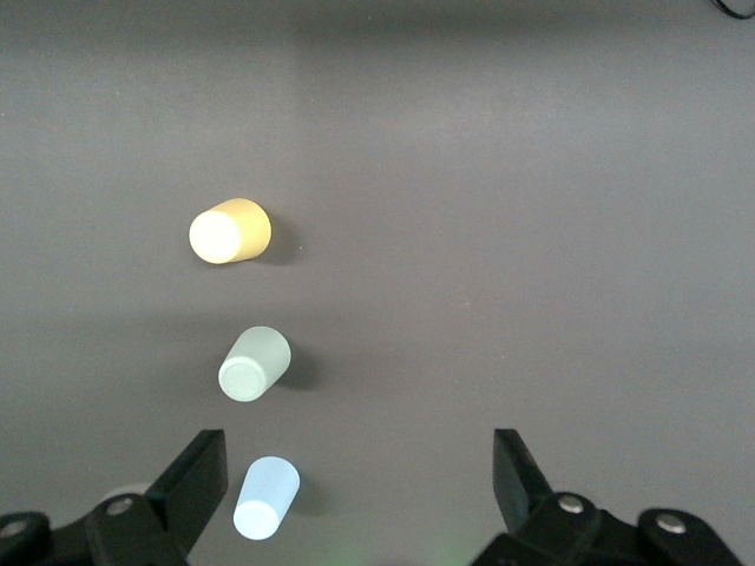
What is the maximum extent of the cups?
A) 10.2 cm B) 43.5 cm C) 21.0 cm D) 89.9 cm
A) 10.2 cm
Check whether the width of the cups is under 14 cm.
A) Yes B) No
A) Yes
